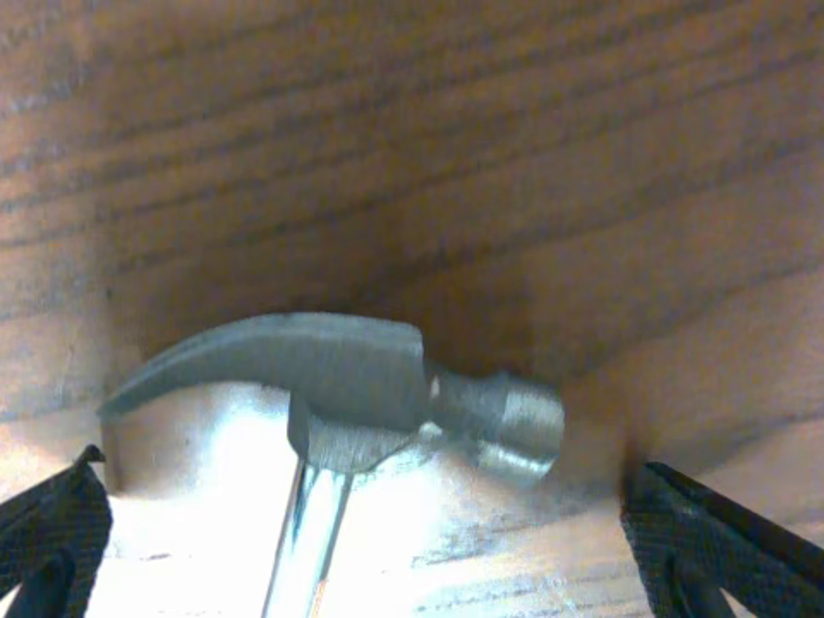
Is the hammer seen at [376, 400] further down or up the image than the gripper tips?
Up
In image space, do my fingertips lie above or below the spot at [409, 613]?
Above
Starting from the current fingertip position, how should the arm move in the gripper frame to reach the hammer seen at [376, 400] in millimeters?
Right by 2 millimeters, up by 24 millimeters, back by 2 millimeters
